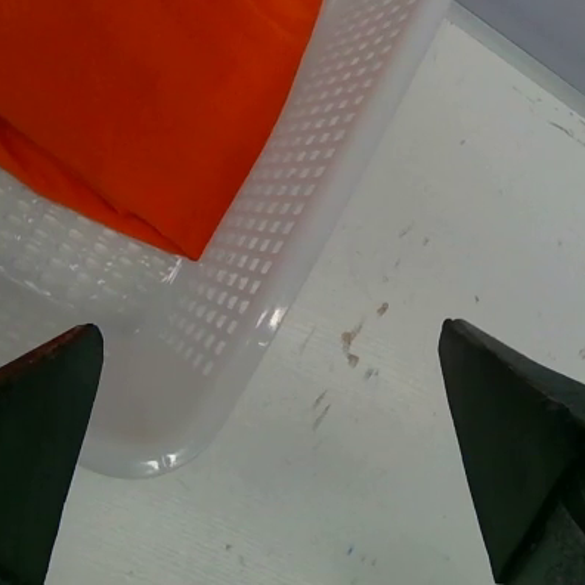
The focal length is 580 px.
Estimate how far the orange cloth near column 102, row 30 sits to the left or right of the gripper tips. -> left 0.10m
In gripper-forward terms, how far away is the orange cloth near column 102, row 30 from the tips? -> 0.20m
